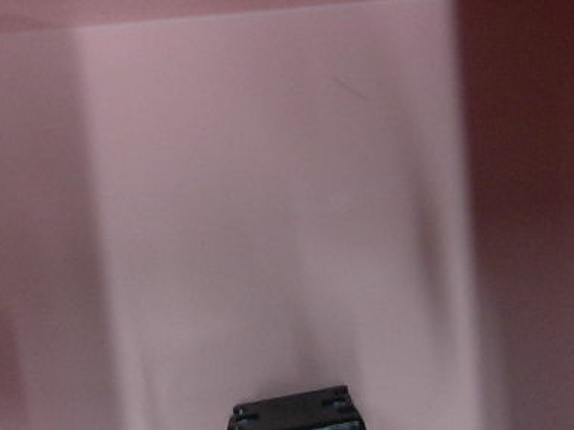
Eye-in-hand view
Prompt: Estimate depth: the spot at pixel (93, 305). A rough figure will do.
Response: ~0.18 m

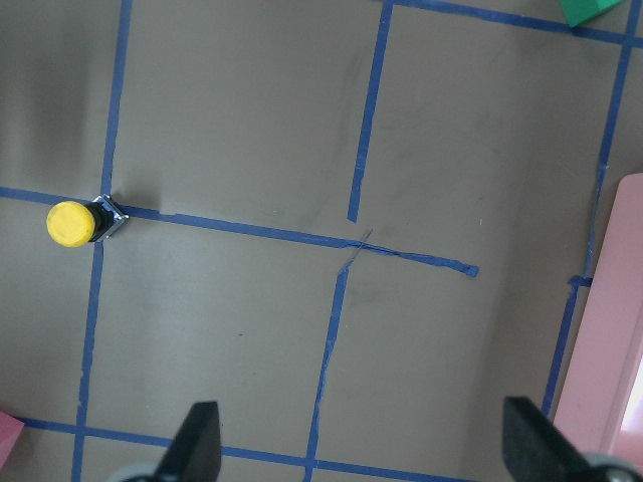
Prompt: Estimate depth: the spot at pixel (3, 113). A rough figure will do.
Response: ~0.44 m

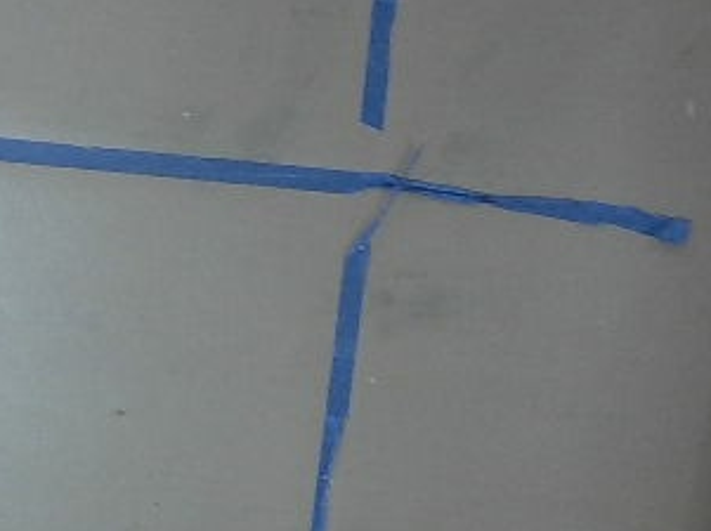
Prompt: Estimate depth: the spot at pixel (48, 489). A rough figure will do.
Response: ~0.46 m

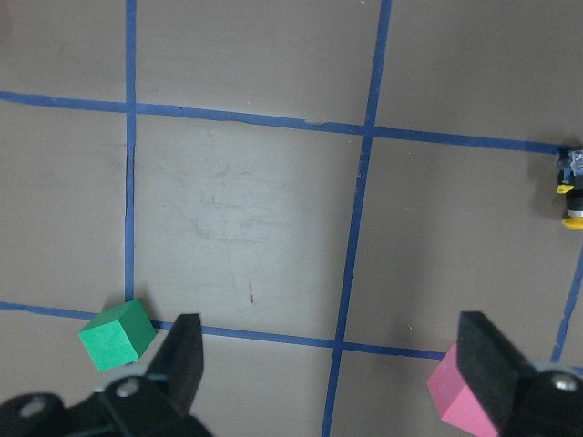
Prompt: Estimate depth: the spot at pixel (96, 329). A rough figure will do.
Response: ~0.43 m

